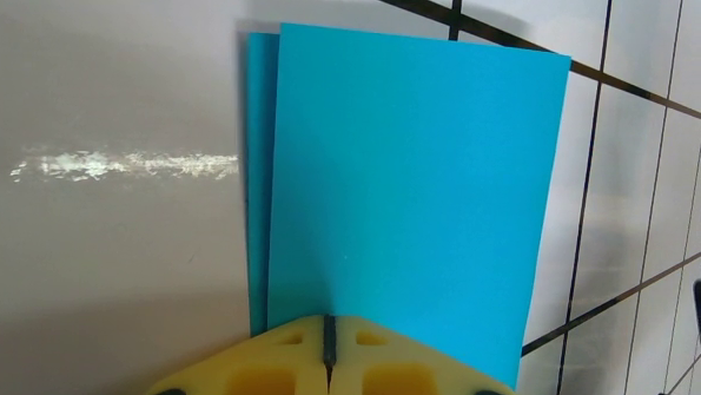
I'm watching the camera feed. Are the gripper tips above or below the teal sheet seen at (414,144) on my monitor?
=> below
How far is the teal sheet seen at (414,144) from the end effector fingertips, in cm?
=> 4.2
